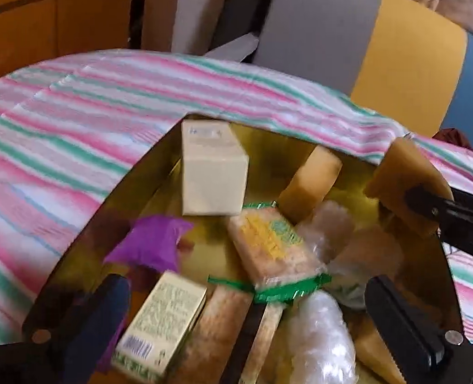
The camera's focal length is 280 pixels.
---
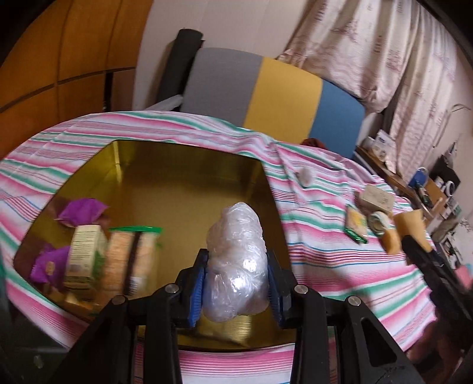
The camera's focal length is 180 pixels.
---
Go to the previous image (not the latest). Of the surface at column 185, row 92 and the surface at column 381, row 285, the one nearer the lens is the surface at column 381, row 285.
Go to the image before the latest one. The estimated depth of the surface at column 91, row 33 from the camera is 28.3 inches.
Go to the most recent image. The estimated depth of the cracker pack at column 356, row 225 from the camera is 11.6 inches.
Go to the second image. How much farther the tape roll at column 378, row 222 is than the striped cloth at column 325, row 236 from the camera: 2.1 inches.
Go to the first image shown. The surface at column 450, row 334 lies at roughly 2.3 inches from the camera.
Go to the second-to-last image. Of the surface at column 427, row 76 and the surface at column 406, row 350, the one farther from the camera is the surface at column 427, row 76.
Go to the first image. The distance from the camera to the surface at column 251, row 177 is 12.2 inches.
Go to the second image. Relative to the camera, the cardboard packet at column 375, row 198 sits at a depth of 14.2 inches.
